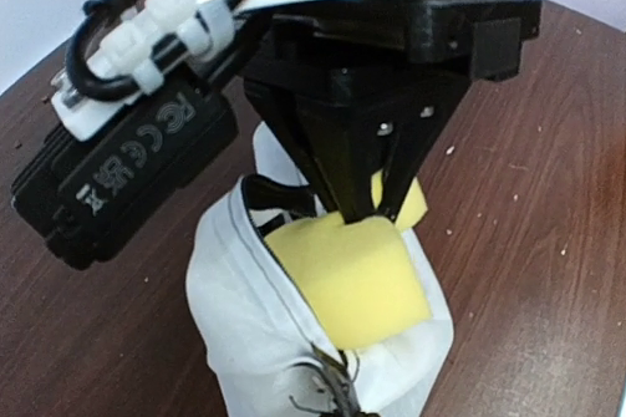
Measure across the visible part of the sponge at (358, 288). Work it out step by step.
Real size ≈ 4.6 cm
Edge pixels: (322, 216), (383, 339)
Size in the image = √((383 - 322)² + (339 - 216)²) = 137 px
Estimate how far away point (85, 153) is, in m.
0.071
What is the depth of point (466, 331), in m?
0.243
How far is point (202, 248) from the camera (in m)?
0.127
